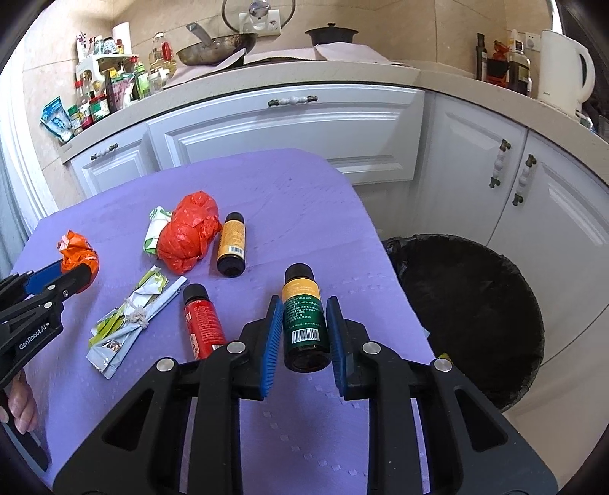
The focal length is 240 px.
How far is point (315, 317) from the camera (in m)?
0.107
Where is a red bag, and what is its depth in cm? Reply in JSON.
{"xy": [188, 232], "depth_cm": 17.9}
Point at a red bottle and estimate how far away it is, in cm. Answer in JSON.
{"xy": [202, 322], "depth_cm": 13.0}
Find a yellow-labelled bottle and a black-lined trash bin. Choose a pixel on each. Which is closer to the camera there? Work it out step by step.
Yellow-labelled bottle: pixel (231, 244), depth: about 18.2 cm
Black-lined trash bin: pixel (468, 316), depth: about 30.5 cm
Depths: 18.2 < 30.5
Closer: yellow-labelled bottle
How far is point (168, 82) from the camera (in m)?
0.502
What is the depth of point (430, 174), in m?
0.646
